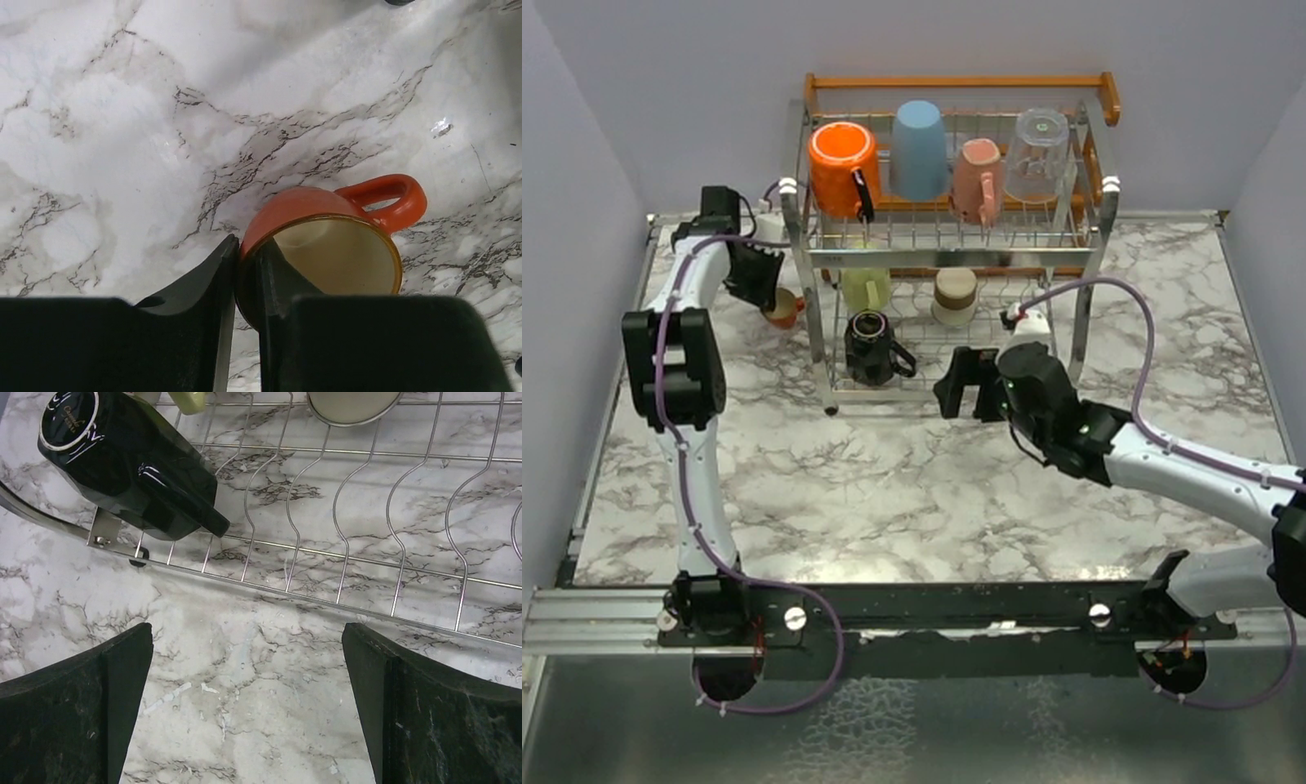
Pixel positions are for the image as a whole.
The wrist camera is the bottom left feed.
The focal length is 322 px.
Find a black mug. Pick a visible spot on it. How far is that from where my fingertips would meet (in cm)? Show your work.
Where the fingertips would meet: pixel (247, 629), depth ≈ 14.9 cm
Black mug: pixel (139, 473), depth ≈ 20.3 cm
Forward = object depth - fingertip depth = 20.3 - 14.9 = 5.4 cm
Right of the fingertips ≈ -7.2 cm
Down from the fingertips ≈ -9.2 cm
Total distance = √(forward² + right² + down²) = √(5.4² + (-7.2)² + (-9.2)²) = 12.9 cm
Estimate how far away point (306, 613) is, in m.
0.283
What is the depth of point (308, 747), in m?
0.263
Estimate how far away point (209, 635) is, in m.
0.313
